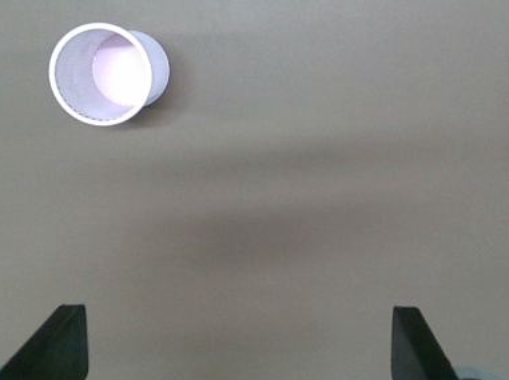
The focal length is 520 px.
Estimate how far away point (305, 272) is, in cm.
59.0
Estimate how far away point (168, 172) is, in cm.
57.1
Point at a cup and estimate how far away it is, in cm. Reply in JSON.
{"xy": [107, 70], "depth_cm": 54.8}
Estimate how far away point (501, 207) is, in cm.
57.7
